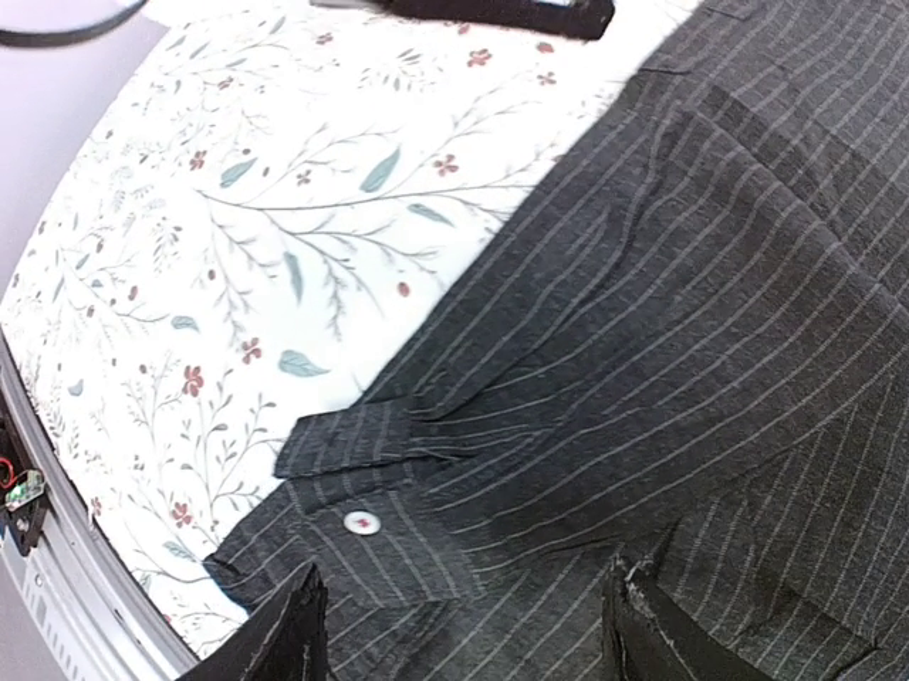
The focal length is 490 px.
**Hooking the black cloth @ 671,348 and towing it leftward across the picture would take it which way, toward the centre or away from the centre?**
Toward the centre

**In photo terms, if a rope tied to the black cloth @ 671,348 is pulled rightwards, does the black cloth @ 671,348 move toward the centre or away from the centre?**
Away from the centre

